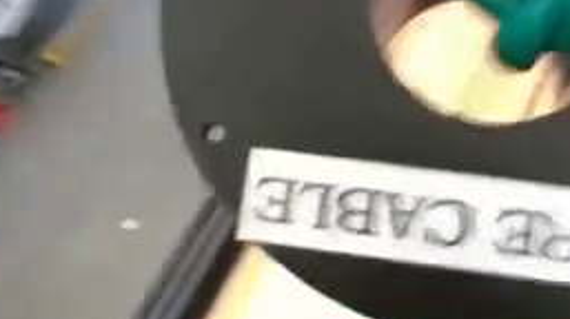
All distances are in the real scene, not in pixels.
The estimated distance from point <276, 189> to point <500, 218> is 0.02 metres.
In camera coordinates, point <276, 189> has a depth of 0.08 metres.
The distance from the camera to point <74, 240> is 2.14 metres.
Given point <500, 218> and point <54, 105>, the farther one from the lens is point <54, 105>.
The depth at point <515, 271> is 0.07 metres.
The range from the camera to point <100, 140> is 2.42 metres.
